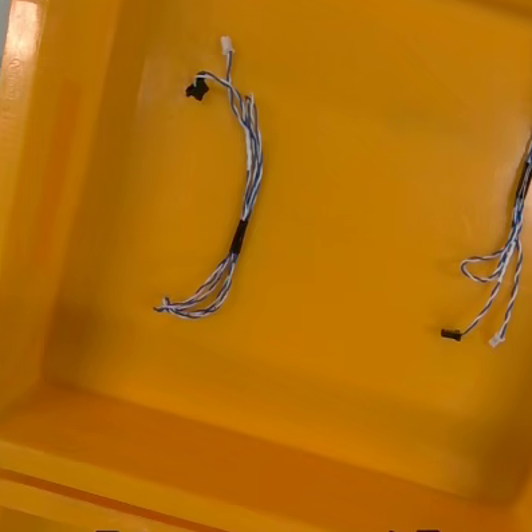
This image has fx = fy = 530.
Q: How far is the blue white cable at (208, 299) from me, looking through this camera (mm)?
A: Around 301 millimetres.
